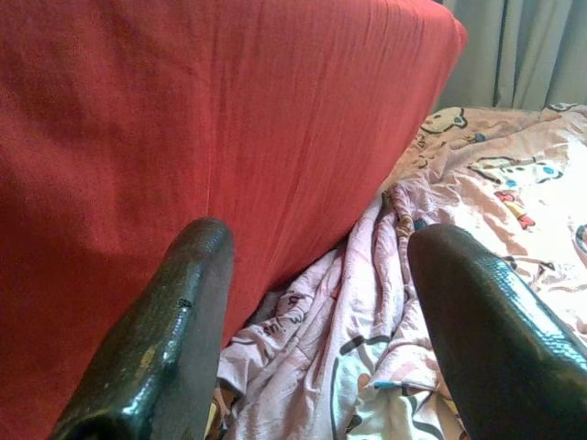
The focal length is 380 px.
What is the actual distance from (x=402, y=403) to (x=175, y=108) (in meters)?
0.380

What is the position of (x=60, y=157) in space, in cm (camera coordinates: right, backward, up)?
(-7.7, -12.0, 2.1)

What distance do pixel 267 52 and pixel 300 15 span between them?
0.110 feet

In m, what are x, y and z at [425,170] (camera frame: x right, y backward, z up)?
(0.320, -0.910, 0.121)

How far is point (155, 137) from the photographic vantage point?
149 millimetres

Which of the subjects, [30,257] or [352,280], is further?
[352,280]

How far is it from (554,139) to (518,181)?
0.873 feet

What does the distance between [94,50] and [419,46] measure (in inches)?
15.86

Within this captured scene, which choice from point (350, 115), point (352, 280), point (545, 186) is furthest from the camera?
point (545, 186)

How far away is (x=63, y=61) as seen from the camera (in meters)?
0.111

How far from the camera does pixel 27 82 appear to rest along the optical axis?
0.105 metres

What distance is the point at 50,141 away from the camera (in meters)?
0.116

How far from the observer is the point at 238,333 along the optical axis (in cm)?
44.2

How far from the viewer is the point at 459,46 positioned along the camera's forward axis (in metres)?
0.629

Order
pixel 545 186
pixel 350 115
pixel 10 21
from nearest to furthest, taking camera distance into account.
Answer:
1. pixel 10 21
2. pixel 350 115
3. pixel 545 186

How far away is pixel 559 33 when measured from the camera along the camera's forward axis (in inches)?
48.51

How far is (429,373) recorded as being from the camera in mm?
426

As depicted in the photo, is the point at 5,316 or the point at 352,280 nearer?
the point at 5,316

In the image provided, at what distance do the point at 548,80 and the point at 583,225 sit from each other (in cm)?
85.8

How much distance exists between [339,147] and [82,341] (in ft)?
0.865

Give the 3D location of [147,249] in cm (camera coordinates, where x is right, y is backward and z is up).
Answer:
(-6.7, -16.7, -1.3)

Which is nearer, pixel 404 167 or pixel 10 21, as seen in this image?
pixel 10 21

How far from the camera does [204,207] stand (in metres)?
0.201
